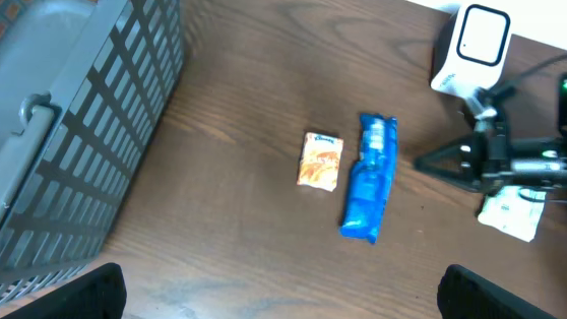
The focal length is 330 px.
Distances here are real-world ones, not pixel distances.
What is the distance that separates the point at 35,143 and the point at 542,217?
2.071ft

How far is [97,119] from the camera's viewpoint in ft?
0.842

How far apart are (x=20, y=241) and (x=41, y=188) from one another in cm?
3.7

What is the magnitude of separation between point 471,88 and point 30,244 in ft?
1.898

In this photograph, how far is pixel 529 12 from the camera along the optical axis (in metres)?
0.552

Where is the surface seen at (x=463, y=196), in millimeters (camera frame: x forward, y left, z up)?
(497, -272, -56)

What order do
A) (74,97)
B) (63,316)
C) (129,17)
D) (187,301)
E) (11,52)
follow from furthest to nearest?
1. (11,52)
2. (187,301)
3. (129,17)
4. (74,97)
5. (63,316)

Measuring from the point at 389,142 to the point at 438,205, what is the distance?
12.0 cm

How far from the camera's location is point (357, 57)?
1.777 ft

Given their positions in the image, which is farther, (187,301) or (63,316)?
(187,301)

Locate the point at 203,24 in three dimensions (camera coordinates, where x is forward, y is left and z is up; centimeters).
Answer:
(52.3, 12.6, 21.3)

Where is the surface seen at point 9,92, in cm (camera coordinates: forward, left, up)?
(43.2, 36.5, 8.9)

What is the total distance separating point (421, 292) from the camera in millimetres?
449

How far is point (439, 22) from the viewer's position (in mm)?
584

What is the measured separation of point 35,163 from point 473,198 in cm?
53.4

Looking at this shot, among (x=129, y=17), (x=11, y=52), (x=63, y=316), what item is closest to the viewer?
(x=63, y=316)

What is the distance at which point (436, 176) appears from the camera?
16.30 inches

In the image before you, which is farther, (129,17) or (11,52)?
(11,52)

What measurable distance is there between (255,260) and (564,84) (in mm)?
406

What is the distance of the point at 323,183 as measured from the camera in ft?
1.450

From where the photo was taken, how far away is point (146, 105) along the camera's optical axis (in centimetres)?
36.2

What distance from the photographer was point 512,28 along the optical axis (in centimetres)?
59.1

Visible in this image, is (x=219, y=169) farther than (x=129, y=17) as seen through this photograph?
Yes
